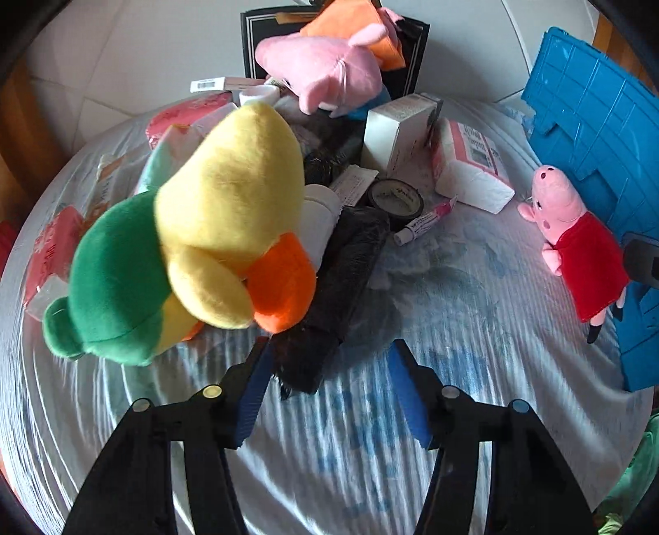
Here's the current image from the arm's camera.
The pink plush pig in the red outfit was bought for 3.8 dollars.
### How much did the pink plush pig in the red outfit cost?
3.8 dollars

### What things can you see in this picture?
Plush toys, small boxes, packets, a white bottle, a blue crate, a round tin, a silvery sheet

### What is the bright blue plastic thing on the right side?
It looks like a blue plastic crate.

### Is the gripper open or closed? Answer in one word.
Open

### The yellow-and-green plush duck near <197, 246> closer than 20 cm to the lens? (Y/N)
Y.

